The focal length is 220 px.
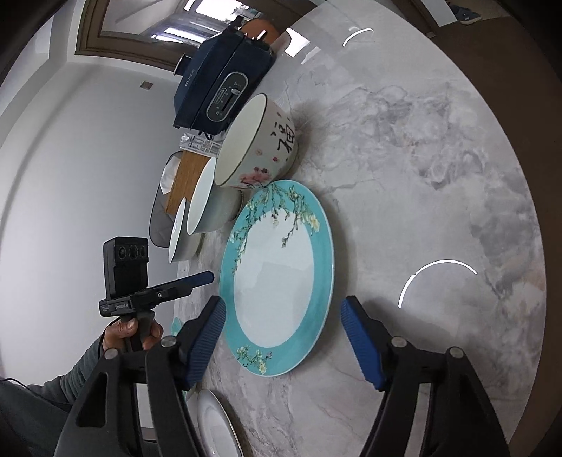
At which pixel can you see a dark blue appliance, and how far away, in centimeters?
(221, 81), 38.5 centimeters

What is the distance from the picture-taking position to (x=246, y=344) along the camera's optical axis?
0.205 meters

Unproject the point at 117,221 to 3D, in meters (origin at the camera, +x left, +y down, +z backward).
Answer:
(0.850, -0.113, -0.870)

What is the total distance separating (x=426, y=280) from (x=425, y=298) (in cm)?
1.0

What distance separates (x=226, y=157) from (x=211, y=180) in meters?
0.083

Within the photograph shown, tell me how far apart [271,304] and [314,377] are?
78mm

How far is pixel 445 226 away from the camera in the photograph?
0.090 m

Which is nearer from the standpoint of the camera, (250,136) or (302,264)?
(302,264)

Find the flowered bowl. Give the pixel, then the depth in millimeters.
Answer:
[256, 141], 166 millimeters

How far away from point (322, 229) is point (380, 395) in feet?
0.383

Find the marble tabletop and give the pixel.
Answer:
[422,158]

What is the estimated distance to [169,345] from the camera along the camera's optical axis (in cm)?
7.1

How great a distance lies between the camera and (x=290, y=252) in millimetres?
186

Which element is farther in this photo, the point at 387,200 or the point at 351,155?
the point at 351,155

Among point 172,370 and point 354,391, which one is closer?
point 172,370

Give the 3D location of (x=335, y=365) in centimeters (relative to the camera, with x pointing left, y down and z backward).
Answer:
(-3.7, 8.3, -12.7)

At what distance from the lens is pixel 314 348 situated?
14.6cm

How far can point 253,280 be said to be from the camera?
8.94 inches

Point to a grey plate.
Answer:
(214, 425)

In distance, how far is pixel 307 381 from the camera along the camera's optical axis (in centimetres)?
14.2

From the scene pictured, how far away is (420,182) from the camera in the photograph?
0.345 ft
